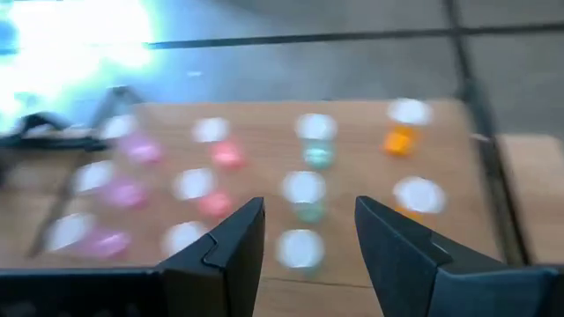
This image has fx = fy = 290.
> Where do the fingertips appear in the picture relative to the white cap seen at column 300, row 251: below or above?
above
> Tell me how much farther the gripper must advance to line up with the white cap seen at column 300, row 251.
~64 mm
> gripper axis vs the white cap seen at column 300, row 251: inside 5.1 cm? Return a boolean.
false
